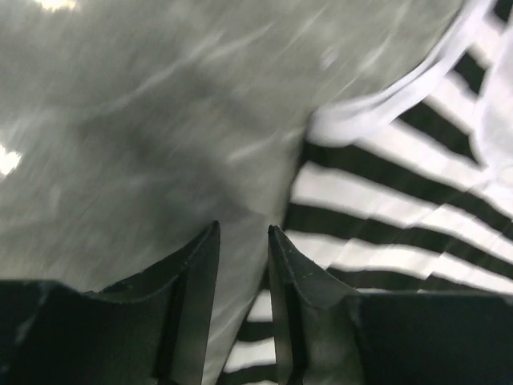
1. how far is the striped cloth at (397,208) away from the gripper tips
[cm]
12.2 centimetres
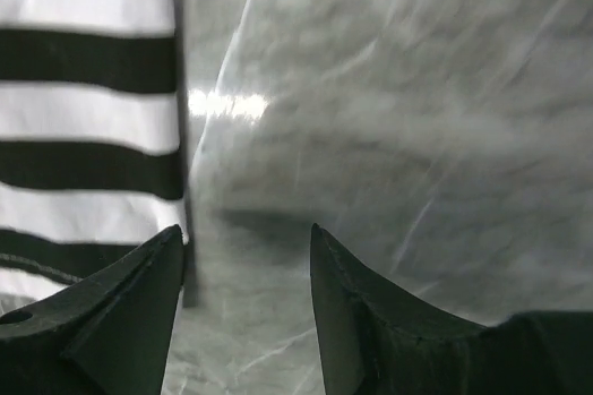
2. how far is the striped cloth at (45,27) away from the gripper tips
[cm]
9.8 centimetres
